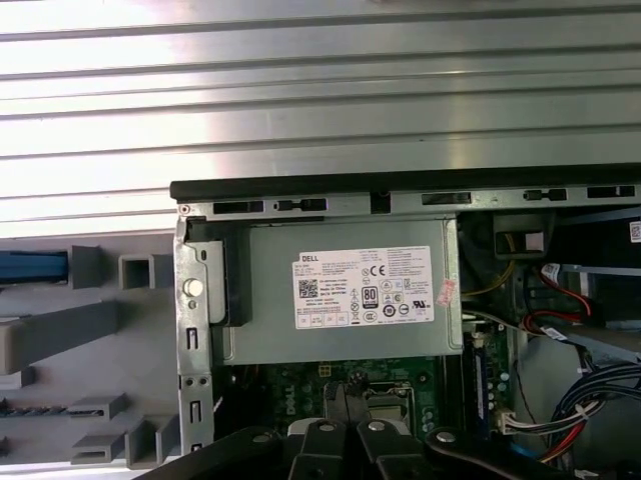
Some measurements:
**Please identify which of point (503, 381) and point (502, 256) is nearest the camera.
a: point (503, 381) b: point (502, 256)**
b

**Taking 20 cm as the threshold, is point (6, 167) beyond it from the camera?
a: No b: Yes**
b

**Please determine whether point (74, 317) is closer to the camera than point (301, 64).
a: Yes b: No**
a

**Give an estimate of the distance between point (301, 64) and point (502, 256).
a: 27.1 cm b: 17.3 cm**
a

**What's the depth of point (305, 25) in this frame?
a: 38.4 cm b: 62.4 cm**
a

